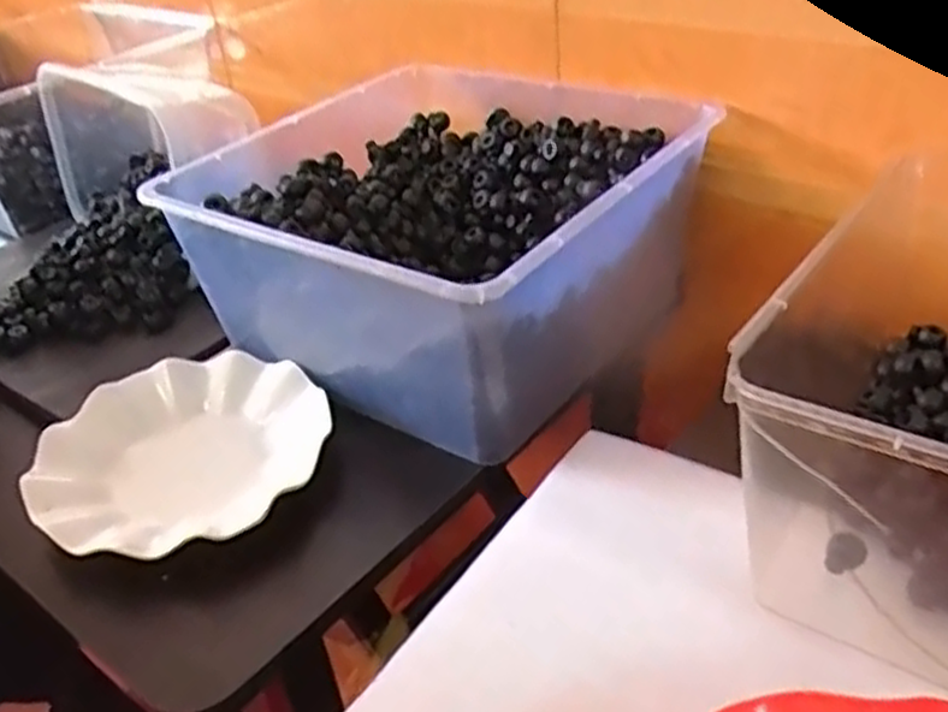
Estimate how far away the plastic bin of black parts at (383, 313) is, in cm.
64.4
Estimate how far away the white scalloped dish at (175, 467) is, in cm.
56.7
